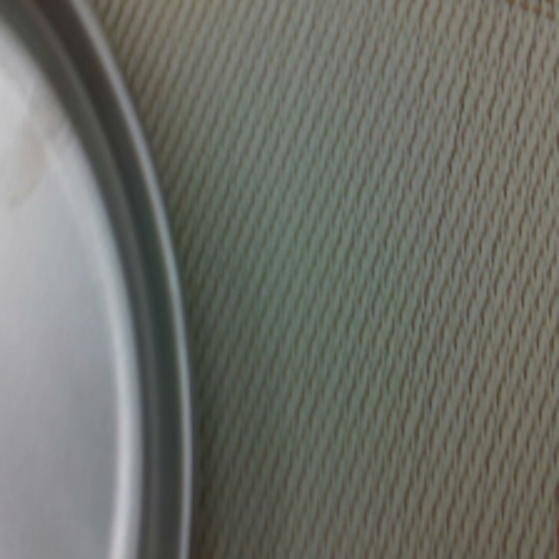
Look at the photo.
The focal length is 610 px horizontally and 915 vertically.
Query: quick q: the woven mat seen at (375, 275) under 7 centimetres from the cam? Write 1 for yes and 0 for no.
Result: 0
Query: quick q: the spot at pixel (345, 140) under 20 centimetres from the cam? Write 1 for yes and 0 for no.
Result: 1
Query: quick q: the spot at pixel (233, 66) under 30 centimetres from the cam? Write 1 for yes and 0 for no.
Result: 1
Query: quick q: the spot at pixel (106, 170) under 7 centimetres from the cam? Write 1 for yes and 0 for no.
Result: 0
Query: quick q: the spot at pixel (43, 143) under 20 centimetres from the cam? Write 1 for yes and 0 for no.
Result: 1
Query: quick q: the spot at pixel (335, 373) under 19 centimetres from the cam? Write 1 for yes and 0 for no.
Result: 1
